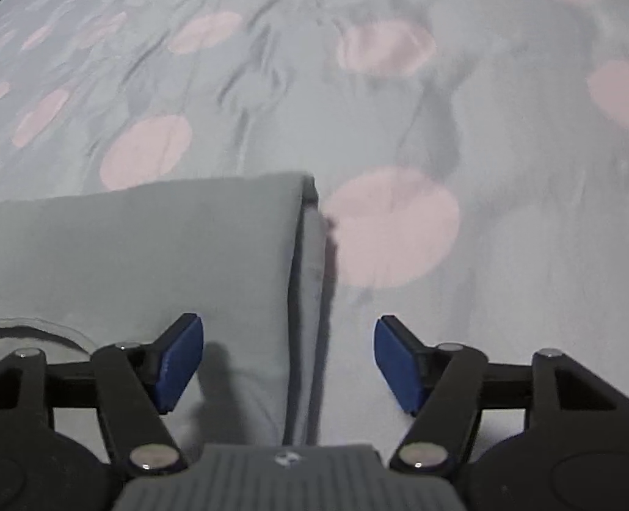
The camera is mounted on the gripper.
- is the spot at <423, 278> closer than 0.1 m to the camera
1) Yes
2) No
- 2
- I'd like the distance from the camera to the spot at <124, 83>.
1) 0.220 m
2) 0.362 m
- 2
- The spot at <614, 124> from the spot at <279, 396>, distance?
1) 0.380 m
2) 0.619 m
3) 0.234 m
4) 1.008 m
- 3
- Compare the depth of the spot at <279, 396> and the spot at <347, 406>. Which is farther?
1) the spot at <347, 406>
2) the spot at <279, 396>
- 1
